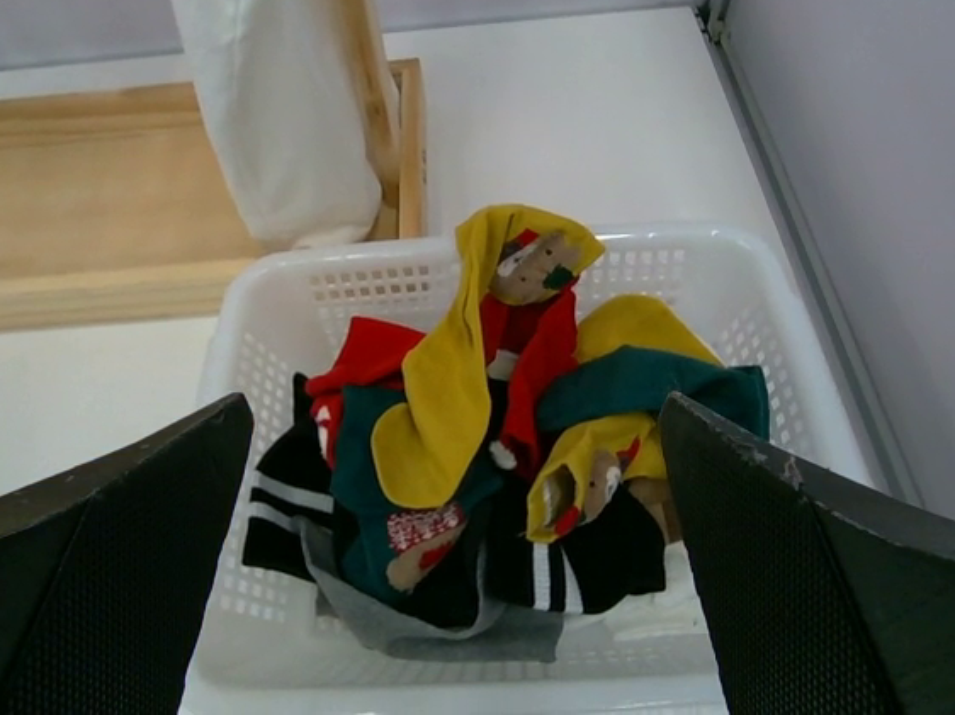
1. How far is the white perforated plastic basket at (274,659) from the end effector fingertips?
Around 28.7 cm, I'd say.
